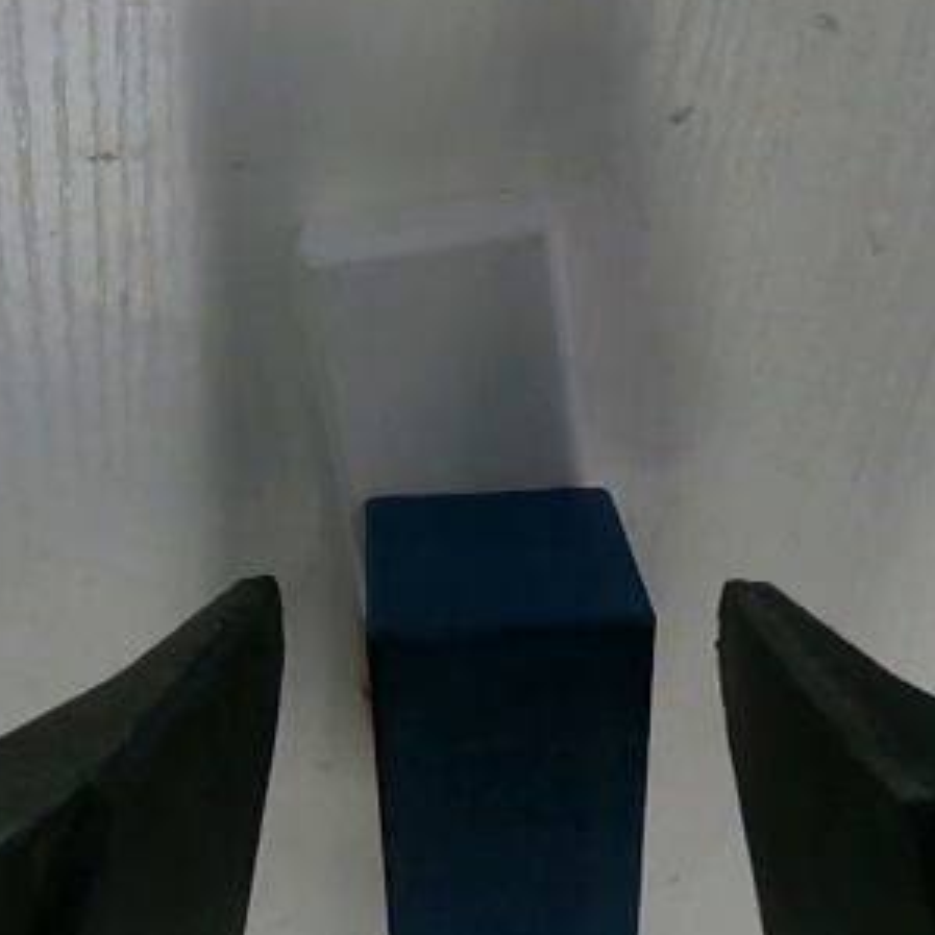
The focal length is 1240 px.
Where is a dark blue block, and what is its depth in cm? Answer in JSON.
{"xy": [511, 617], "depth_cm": 12.6}
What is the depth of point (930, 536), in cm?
17.4
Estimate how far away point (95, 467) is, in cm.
15.5
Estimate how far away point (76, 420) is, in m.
0.15
